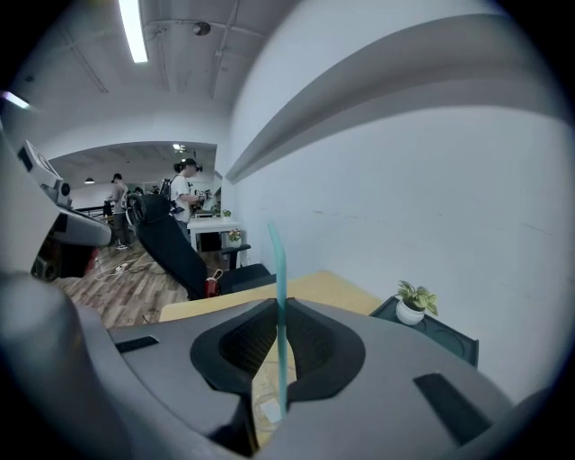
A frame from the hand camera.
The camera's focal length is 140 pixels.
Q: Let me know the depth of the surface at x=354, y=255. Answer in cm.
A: 46.3 cm
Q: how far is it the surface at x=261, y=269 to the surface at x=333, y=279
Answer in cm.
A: 73.2 cm
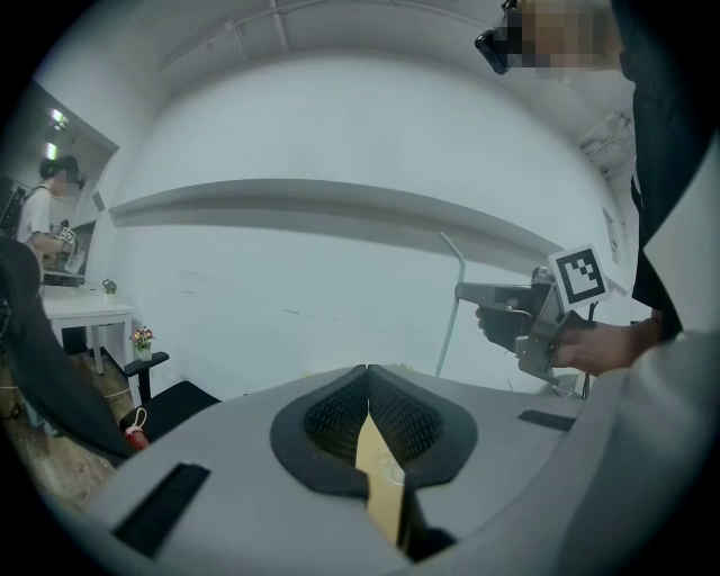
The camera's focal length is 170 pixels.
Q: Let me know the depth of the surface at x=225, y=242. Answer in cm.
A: 68.1 cm
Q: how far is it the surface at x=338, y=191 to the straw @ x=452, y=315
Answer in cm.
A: 72.1 cm
